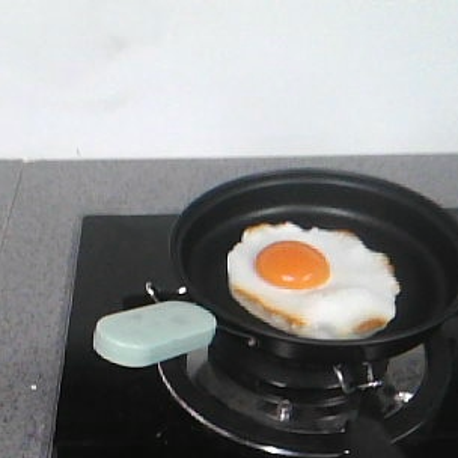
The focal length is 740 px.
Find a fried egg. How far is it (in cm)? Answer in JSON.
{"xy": [308, 280], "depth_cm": 39.5}
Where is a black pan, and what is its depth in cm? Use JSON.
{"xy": [440, 256], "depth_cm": 40.8}
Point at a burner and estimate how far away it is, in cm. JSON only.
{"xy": [296, 407], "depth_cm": 40.6}
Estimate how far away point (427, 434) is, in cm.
40.6
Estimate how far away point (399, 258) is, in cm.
42.6
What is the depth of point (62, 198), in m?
0.611
